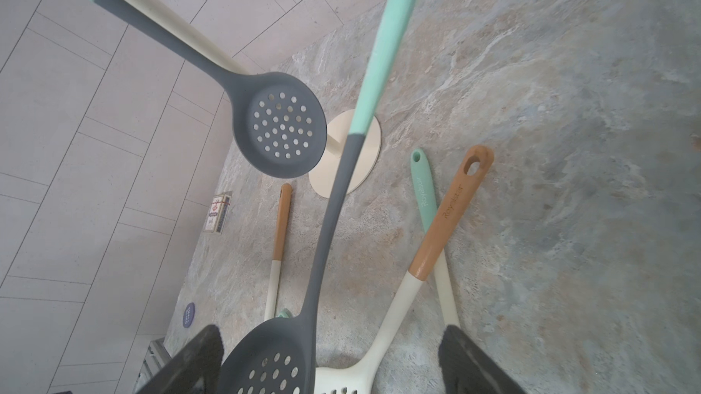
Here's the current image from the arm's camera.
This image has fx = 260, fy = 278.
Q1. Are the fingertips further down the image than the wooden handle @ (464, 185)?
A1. Yes.

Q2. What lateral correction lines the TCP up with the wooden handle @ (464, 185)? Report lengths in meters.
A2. Right by 0.12 meters.

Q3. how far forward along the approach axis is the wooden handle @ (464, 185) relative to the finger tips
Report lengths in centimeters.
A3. 15 centimeters.

